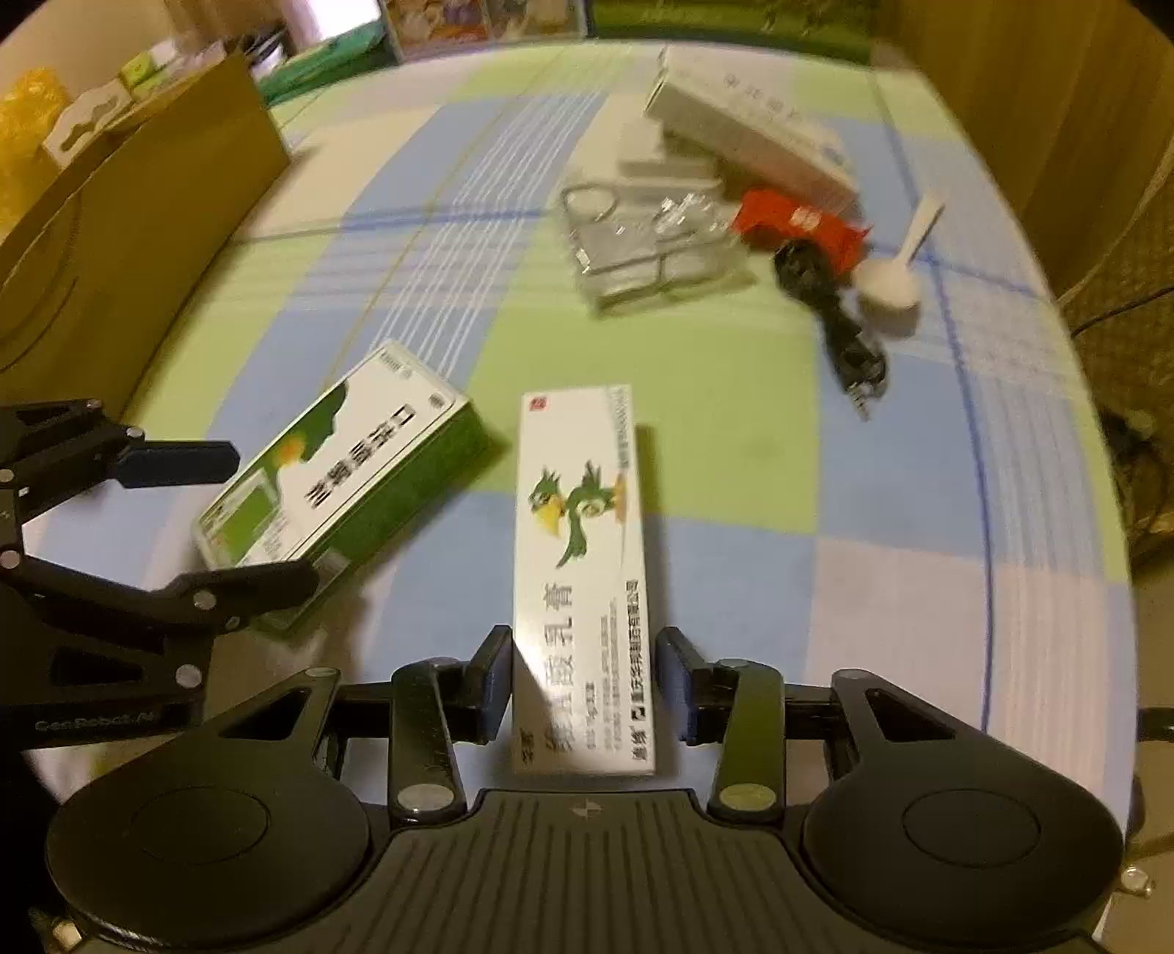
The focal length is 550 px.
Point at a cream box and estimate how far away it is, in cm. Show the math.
Location: (584, 573)
Edge pixels: (513, 580), (645, 580)
Size in pixels = 645 - 513 = 132 px
Physical size: about 3.4 cm
Depth = focal length * physical size / size in pixels = 550 * 3.4 / 132 = 14.2 cm
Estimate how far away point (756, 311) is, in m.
0.234
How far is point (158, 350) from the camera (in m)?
0.285
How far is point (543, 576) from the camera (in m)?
0.143
